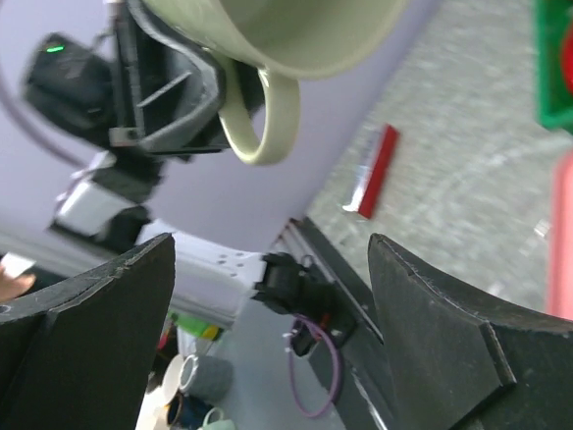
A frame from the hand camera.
If a pan meant to centre the pink tray located at (570,234) went the wrong way, which edge of the view would the pink tray located at (570,234) drift toward, right or left?

Right.

If the two vertical halves of the frame changed places, would the part of the pink tray located at (570,234) be found to the left of the centre line?

Yes.

